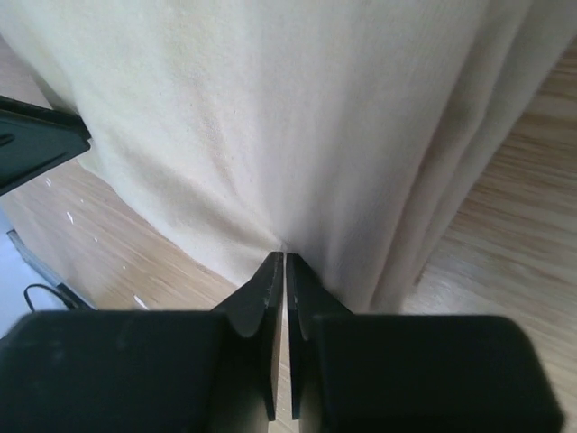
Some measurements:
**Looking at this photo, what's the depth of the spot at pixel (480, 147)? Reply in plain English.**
Relative to the camera, the spot at pixel (480, 147) sits at a depth of 9.9 cm.

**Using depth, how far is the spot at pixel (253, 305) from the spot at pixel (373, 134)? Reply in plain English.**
The real-world distance between the spot at pixel (253, 305) and the spot at pixel (373, 134) is approximately 6.4 cm.

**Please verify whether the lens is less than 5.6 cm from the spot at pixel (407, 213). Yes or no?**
No.

